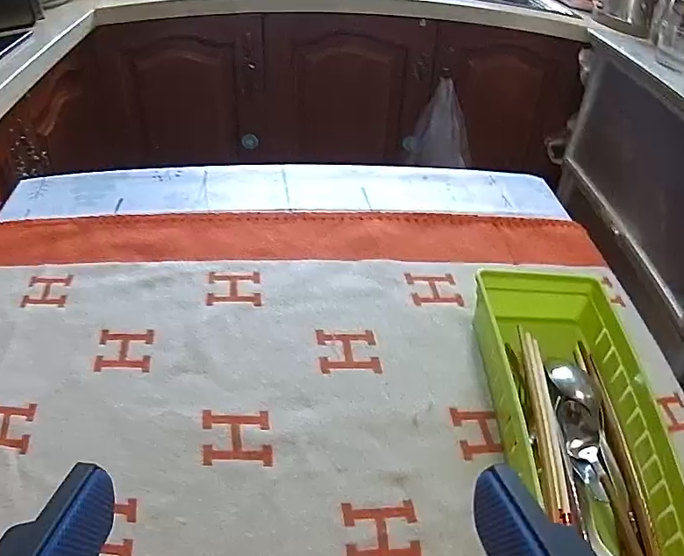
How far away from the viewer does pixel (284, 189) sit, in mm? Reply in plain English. Seen from the camera, pixel (284, 189) lies at a depth of 583 millimetres.
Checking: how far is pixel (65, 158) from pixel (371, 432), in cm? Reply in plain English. Between pixel (65, 158) and pixel (371, 432), the distance is 80.0 centimetres.
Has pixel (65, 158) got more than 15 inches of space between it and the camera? yes
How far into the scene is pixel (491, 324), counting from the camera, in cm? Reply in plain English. Pixel (491, 324) is at a depth of 38.2 centimetres.
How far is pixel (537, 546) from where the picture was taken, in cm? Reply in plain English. The camera is separated from pixel (537, 546) by 8.5 centimetres.
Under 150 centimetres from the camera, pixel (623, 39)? yes
